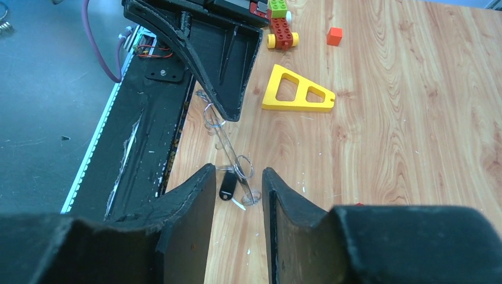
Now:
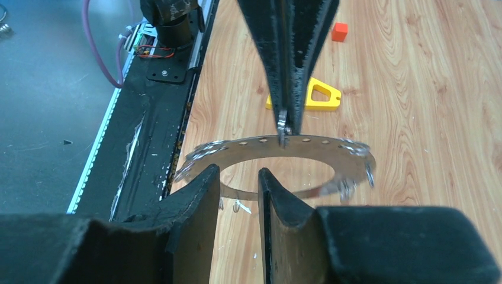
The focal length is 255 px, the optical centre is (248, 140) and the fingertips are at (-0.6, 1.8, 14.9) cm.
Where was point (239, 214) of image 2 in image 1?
[233, 211]
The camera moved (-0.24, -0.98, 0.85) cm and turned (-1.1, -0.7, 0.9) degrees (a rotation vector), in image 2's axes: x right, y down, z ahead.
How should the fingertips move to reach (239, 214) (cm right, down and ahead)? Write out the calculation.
Same point in image 1: (233, 211)
Lens distortion: small
Without the rotation = (233, 211) rotated by (1.1, 0.7, -0.9) degrees = (237, 206)
Parallax in y = 206 - 214 = -8 px, too small to triangulate
Estimated depth ≈ 37.4 cm
Right of the camera = (x - centre x) * depth / focal length = (239 - 248) * 37.4 / 255 = -1.3 cm
Down from the camera = (y - centre y) * depth / focal length = (214 - 140) * 37.4 / 255 = 10.9 cm
Offset = (right, down, depth) - fingertips = (-1.3, 10.9, 37.4) - (-0.6, 1.8, 14.9) = (-0.7, 9.1, 22.5) cm
If I closed now, would that point be between the fingertips? no
